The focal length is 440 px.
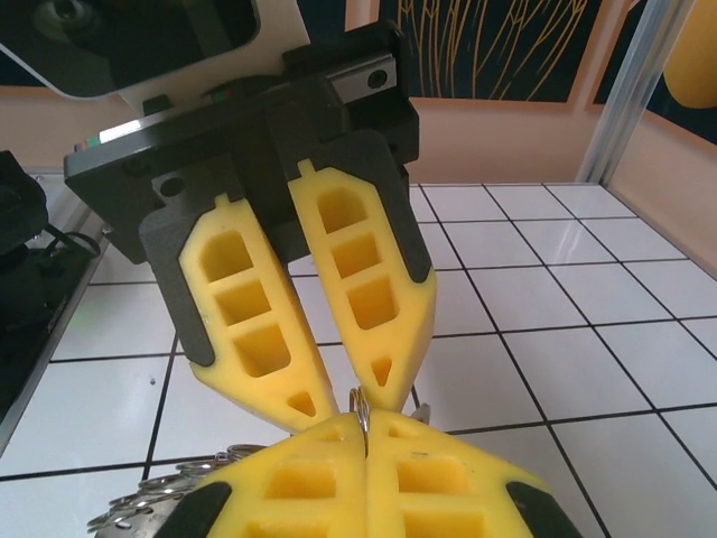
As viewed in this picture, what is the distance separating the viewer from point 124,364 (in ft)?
1.207

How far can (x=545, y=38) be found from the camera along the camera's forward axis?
0.617 metres

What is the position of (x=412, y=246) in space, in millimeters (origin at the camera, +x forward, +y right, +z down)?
(103, 13, -6)

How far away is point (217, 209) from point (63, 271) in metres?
0.428

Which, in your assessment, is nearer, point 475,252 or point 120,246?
point 120,246

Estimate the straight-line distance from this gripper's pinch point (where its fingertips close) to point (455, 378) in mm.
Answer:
304

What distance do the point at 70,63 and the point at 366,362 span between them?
0.281 ft

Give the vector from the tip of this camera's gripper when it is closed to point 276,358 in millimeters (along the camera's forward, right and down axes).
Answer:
(15, -22, -14)

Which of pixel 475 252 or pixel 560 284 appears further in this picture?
pixel 475 252

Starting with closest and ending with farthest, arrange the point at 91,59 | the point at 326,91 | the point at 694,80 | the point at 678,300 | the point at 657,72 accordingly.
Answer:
the point at 91,59 < the point at 326,91 < the point at 678,300 < the point at 694,80 < the point at 657,72

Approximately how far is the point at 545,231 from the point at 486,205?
0.289 ft

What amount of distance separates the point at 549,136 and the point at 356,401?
732mm

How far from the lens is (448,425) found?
343 millimetres

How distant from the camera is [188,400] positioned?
0.345m

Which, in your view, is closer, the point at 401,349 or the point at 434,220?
the point at 401,349

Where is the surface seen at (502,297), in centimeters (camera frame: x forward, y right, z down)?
(46.9, 15.3, 2.5)

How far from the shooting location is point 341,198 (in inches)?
4.25

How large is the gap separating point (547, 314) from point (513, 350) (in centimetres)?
7.2

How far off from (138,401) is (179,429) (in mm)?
45

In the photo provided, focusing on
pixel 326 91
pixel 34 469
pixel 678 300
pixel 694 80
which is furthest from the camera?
pixel 694 80

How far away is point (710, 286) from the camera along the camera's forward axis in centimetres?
50.9

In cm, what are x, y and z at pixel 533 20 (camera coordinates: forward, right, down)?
(60.1, 24.1, -34.7)

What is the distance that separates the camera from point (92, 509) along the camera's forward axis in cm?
27.7

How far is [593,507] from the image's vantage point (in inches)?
11.79

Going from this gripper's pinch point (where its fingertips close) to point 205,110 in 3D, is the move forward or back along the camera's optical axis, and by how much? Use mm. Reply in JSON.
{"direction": "forward", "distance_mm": 20}

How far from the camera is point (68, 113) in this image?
0.588 metres

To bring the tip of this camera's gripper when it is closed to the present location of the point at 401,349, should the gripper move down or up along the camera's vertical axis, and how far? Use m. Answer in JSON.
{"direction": "up", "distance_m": 0.018}
